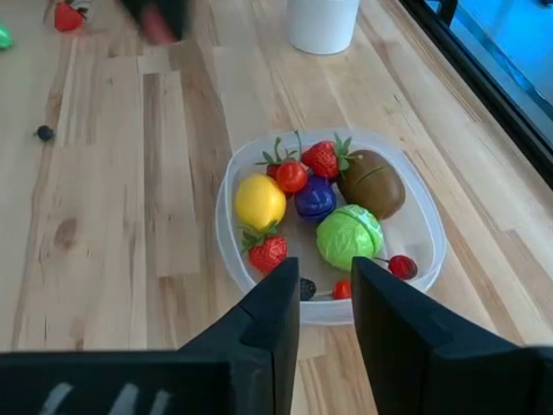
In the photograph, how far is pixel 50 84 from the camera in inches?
17.50

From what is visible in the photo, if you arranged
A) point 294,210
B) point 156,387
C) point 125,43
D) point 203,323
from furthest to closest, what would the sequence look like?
point 125,43, point 294,210, point 203,323, point 156,387

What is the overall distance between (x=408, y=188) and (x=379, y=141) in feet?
0.222

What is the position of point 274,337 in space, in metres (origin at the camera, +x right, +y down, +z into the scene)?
(0.000, 0.022, 0.063)

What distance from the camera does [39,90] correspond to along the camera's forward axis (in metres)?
0.438

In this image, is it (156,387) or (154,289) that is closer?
(156,387)

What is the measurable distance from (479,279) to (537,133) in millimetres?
207

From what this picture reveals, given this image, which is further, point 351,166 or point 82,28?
point 82,28

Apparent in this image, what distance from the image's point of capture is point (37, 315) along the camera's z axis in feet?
0.931

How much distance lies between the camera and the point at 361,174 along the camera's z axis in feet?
1.026

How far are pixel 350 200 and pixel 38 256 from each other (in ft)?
0.861

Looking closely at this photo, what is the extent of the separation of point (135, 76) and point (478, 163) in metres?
0.413

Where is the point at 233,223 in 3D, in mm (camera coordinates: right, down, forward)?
(-39, 14, 343)

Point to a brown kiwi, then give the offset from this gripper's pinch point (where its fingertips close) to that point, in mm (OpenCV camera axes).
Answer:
(370, 183), offset (63, -39, 200)

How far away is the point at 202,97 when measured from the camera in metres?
0.444

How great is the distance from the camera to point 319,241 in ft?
0.987

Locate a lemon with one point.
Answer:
(259, 201)

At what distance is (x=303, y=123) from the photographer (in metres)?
0.425

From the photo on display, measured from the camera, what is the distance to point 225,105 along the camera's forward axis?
43.8 centimetres

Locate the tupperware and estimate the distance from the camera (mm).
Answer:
[422, 235], 339 mm
